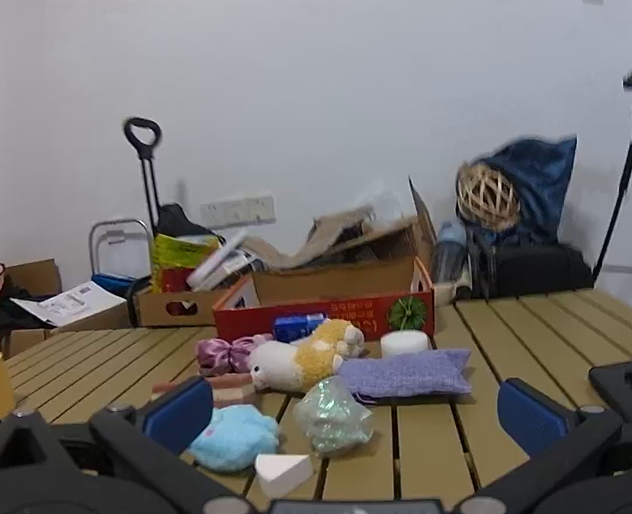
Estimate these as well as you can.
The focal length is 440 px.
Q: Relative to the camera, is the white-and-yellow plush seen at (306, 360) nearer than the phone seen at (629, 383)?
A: no
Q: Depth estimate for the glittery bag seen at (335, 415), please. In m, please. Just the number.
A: 0.330
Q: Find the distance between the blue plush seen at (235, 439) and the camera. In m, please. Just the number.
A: 0.330
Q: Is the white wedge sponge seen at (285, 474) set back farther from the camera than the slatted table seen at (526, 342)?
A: no
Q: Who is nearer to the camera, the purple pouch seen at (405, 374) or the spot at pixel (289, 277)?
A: purple pouch seen at (405, 374)
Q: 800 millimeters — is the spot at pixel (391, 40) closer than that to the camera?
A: no
